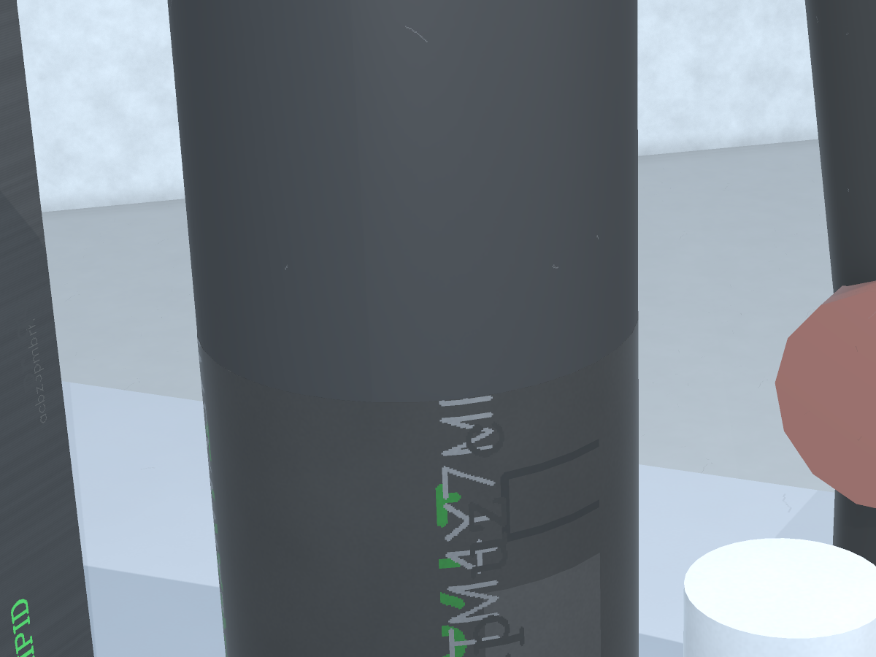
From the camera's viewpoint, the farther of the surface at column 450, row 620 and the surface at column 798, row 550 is the surface at column 450, row 620.
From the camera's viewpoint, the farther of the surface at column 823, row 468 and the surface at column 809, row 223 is the surface at column 809, row 223.
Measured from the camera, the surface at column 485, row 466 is 36 cm away.
